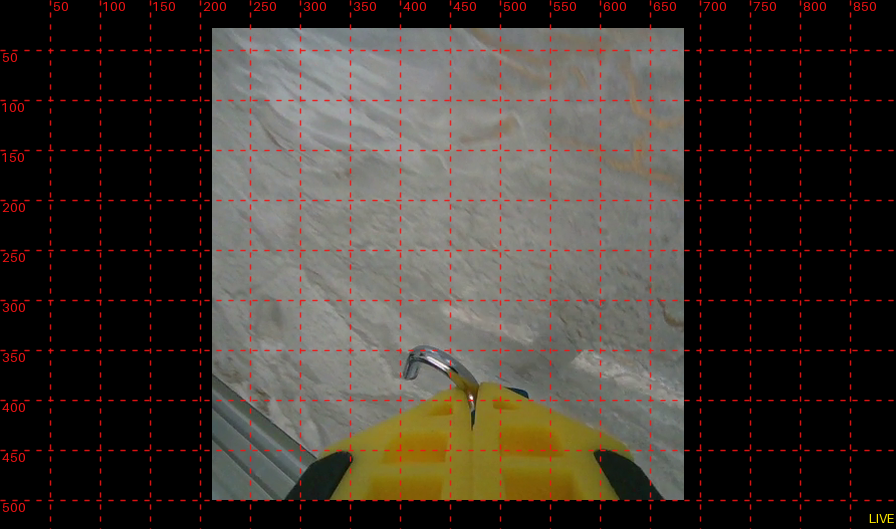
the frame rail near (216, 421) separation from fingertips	30 cm.
